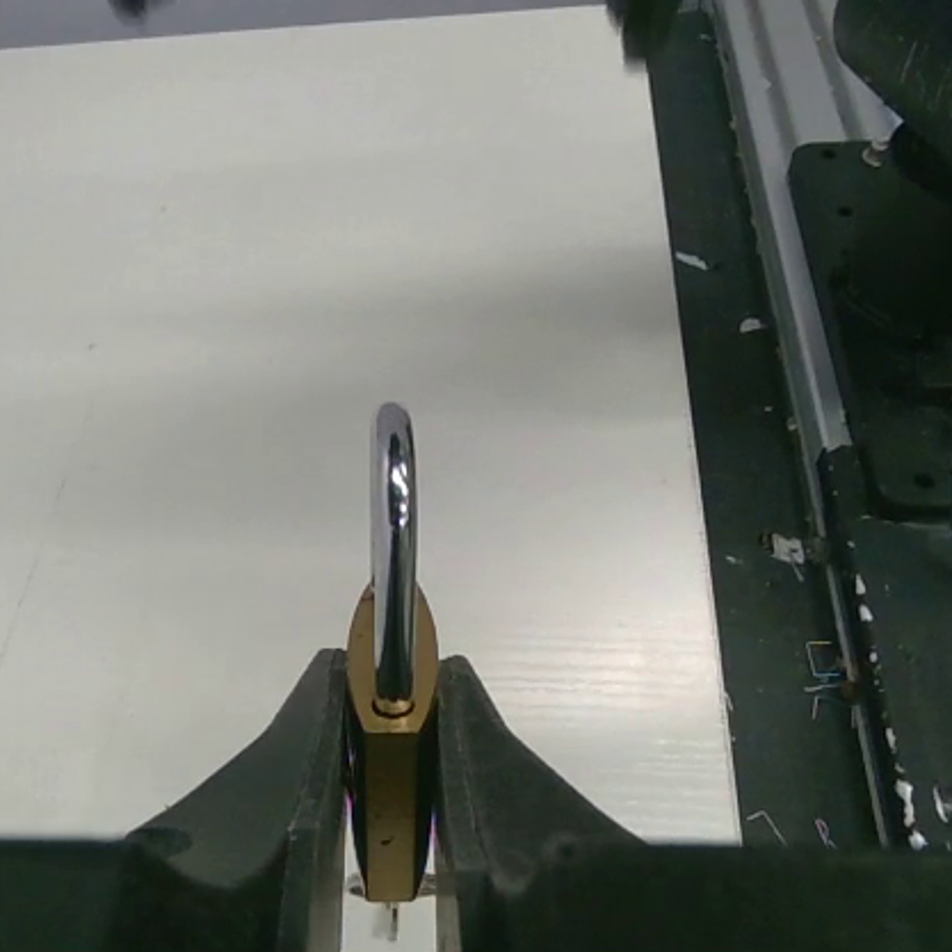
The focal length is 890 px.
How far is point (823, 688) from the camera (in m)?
0.283
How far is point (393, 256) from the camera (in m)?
0.393
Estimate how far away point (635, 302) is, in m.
0.362
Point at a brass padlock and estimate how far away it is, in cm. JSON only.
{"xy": [391, 633], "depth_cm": 10.8}
